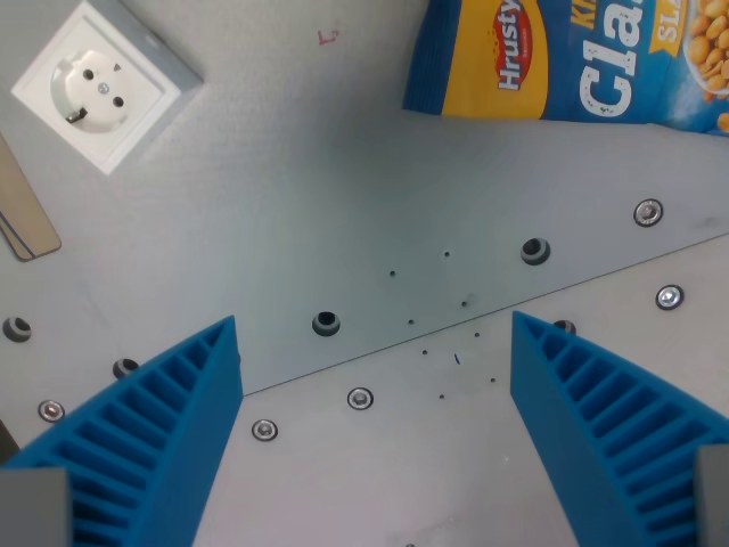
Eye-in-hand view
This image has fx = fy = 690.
Order the white wall socket at (105,80) and the grey metal plate at (342,182) by distance to the camera: which is closest?
the white wall socket
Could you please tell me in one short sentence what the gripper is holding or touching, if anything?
The gripper isn't holding anything.
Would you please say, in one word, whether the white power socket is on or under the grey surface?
On
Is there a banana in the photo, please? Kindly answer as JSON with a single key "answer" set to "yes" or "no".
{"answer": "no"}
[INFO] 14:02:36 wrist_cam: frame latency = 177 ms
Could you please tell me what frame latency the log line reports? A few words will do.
177 ms
